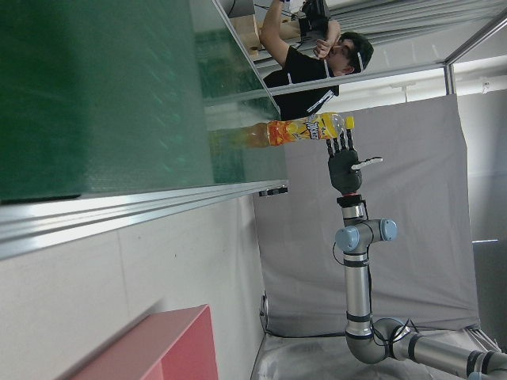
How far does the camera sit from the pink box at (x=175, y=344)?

0.647 m.

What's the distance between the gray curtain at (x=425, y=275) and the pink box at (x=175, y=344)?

1.317 m.

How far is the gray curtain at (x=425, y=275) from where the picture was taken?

1.608 m.

